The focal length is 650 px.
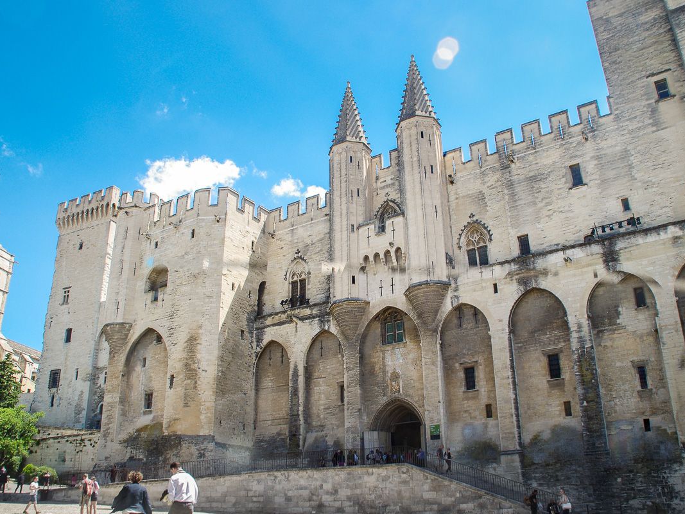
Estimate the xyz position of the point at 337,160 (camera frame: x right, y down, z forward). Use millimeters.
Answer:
(-230, -4322, 29172)

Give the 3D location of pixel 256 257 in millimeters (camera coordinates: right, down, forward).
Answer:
(-4072, 15, 30885)

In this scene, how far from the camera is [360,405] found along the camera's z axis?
24.8 meters

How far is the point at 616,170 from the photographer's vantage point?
23179 mm

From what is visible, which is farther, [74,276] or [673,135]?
[74,276]

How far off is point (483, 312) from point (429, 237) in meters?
3.75

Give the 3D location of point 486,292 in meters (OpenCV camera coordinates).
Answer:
(5.20, 1.29, 23.57)

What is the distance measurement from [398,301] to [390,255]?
6.74 feet

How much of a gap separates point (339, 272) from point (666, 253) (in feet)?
39.7

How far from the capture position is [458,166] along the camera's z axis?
27.1m

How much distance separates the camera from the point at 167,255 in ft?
99.9

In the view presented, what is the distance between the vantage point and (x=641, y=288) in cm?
2088

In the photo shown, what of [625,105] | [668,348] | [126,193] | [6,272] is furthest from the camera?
[6,272]

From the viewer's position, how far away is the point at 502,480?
20.7 m

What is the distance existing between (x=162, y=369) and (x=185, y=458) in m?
4.78

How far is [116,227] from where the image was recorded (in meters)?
33.7

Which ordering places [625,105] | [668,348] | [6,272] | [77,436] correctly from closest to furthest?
[668,348], [625,105], [77,436], [6,272]

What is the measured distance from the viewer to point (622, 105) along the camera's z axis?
23.8 meters

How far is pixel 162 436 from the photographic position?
26.2m

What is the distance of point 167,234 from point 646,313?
21.0 metres

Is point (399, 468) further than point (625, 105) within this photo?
No

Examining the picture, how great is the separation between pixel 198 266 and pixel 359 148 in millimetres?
8901

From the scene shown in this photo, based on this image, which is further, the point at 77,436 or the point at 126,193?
the point at 126,193
